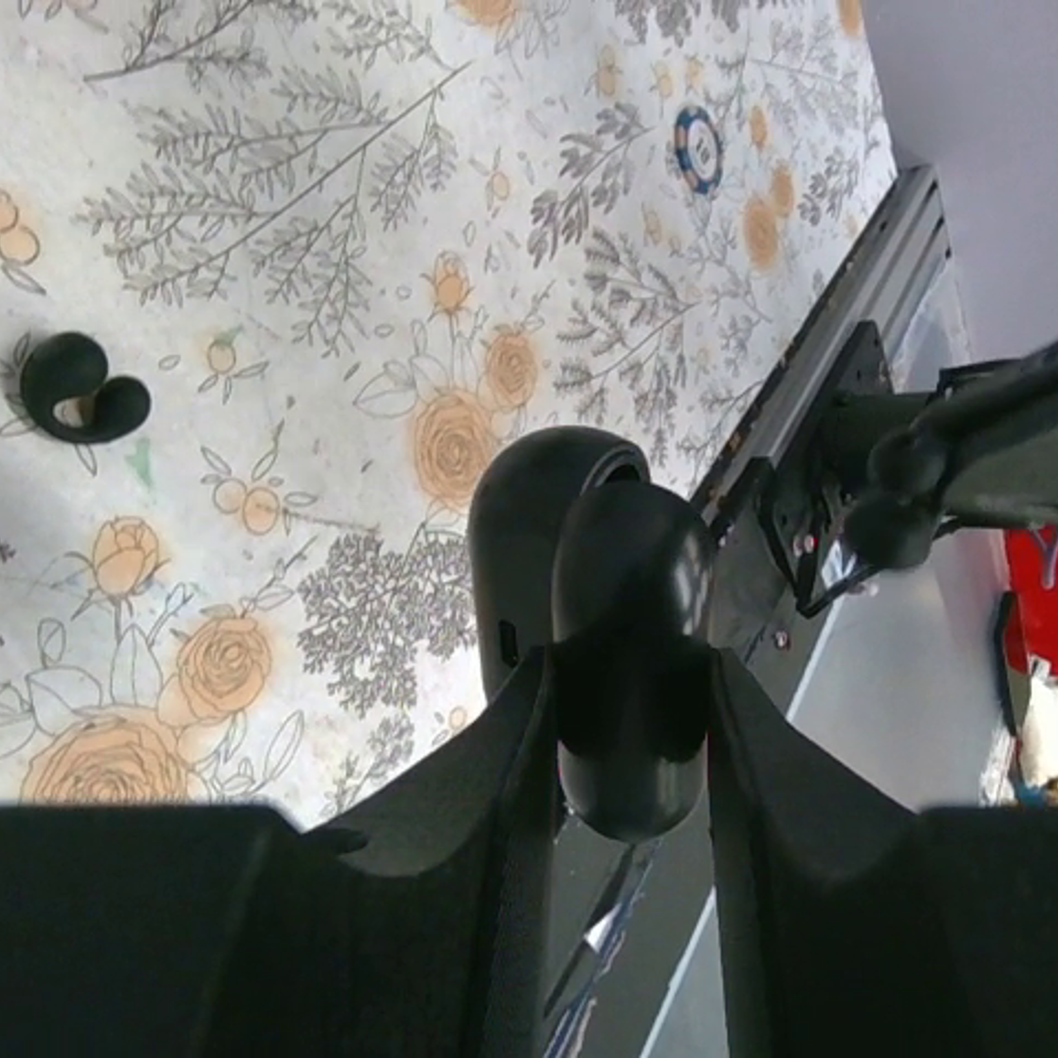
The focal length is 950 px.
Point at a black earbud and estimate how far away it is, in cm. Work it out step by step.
Location: (62, 373)
Edge pixels: (46, 431), (107, 364)
Span in pixels = sqrt((107 - 46)**2 + (431 - 364)**2) = 91 px
Real span ~ 2.0 cm
Distance from the camera = focal length * real span / span in pixels = 950 * 2.0 / 91 = 20.9 cm
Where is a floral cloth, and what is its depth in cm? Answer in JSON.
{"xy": [426, 225], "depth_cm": 30.9}
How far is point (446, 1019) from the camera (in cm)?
6.1
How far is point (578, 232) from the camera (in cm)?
37.6
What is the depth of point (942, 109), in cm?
71.4
